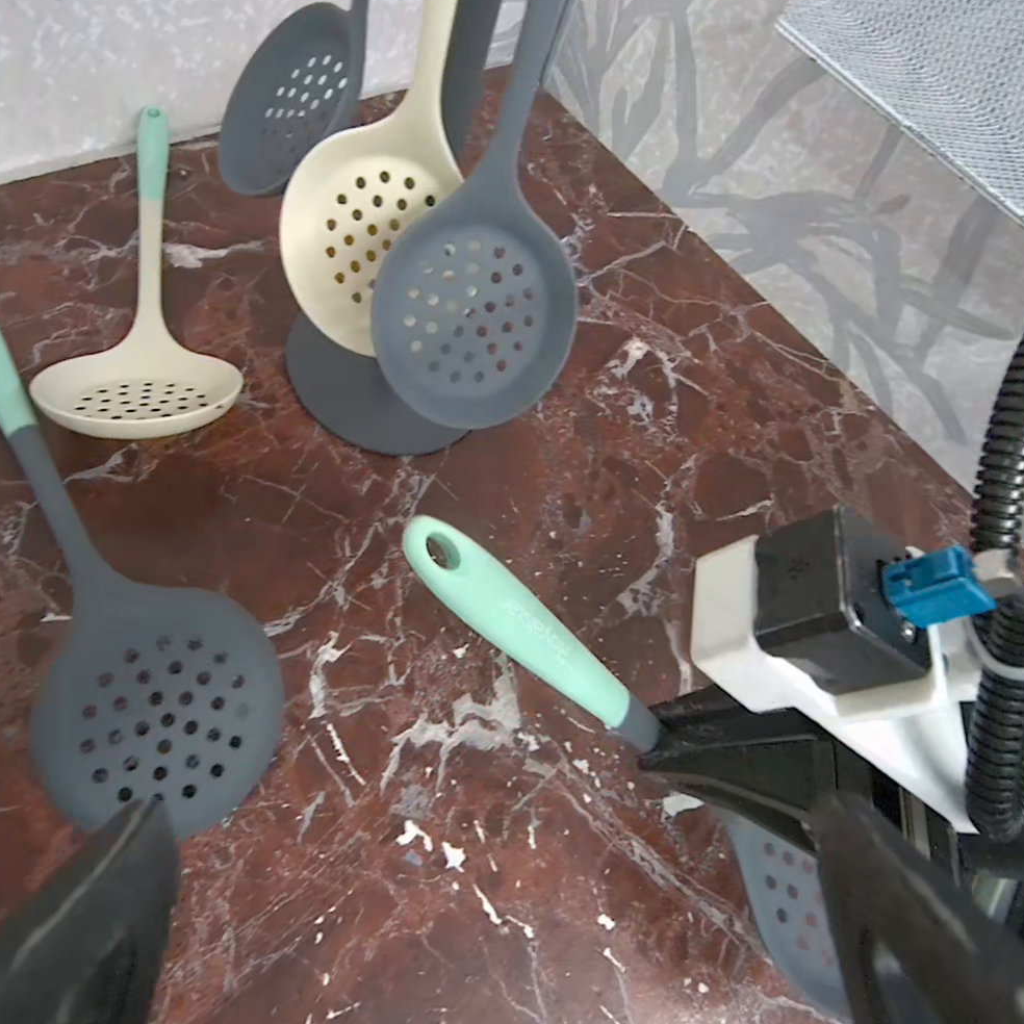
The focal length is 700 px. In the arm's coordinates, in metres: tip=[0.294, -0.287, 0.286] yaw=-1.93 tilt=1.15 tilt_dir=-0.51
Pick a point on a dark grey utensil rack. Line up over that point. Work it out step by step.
Dark grey utensil rack: at (360, 402)
Where the gripper would land: (304, 958)
Offset right in the image ≈ -0.011 m (as if seen from straight overhead; perspective puts the point's pixel right of the landing spot)
Offset up in the image ≈ 0.279 m
Image right, in the arm's axes = (cos(yaw), sin(yaw)) = (cos(-1.93), sin(-1.93)) = (-0.352, -0.936)
Image up, in the arm's axes = (-sin(yaw), cos(yaw)) = (0.936, -0.352)
Move = offset right · image right + offset up · image up = -0.011 · (-0.352, -0.936) + 0.279 · (0.936, -0.352) = (0.265, -0.088) m
Goal = tip + move = (0.294, -0.287) + (0.265, -0.088) = (0.559, -0.375) m
Length of the move = √(0.265² + (-0.088)²) = 0.279 m
Lined up before the move (within 0.02 m)? 0.279 ≥ 0.02, so no
